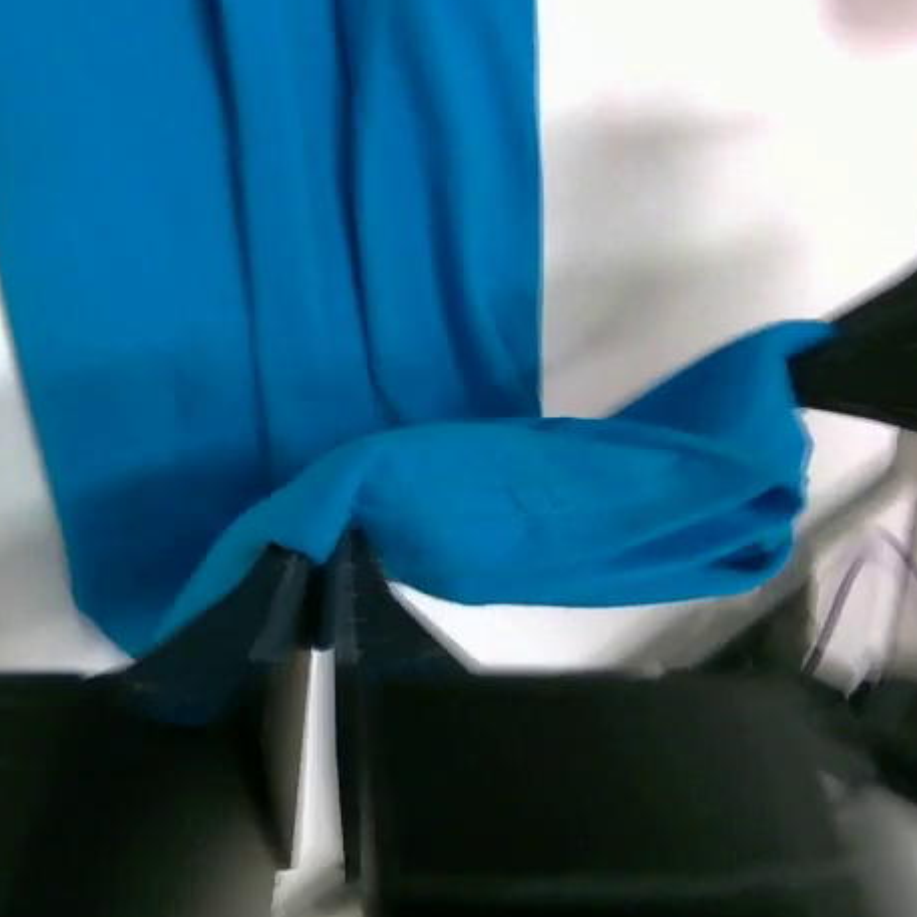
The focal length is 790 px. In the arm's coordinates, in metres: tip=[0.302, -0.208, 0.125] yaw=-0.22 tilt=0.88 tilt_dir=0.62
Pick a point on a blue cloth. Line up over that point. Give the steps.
Blue cloth: at (261, 177)
Going straight down, the gripper lands at: (101, 434)
Error right in the picture ~ 0.053 m
Error up in the picture ~ 0.073 m
Picture right, in the arm's axes = (cos(yaw), sin(yaw)) = (cos(-0.22), sin(-0.22)) = (0.976, -0.218)
Picture up, in the arm's axes = (-sin(yaw), cos(yaw)) = (0.218, 0.976)
Move = error right * picture right + error up * picture up = 0.053 * (0.976, -0.218) + 0.073 * (0.218, 0.976) = (0.068, 0.060) m
Goal = tip + move = (0.302, -0.208) + (0.068, 0.060) = (0.370, -0.148) m
Distance to move = sqrt(0.068**2 + 0.060**2) = 0.091 m
Lined up before moving (within 0.02 m)? 0.091 >= 0.02, so no
